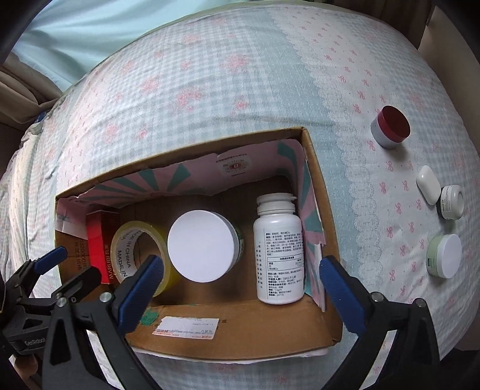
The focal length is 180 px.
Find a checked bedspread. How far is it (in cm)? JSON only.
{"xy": [210, 90], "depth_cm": 24.1}
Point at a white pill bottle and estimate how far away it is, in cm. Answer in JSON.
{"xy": [277, 252], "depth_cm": 15.9}
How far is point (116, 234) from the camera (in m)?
0.193
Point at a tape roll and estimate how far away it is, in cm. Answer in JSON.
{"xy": [136, 255], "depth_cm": 22.9}
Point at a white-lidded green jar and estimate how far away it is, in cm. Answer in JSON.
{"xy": [201, 244], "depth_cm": 16.1}
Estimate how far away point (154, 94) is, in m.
0.259
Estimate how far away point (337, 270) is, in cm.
8.7
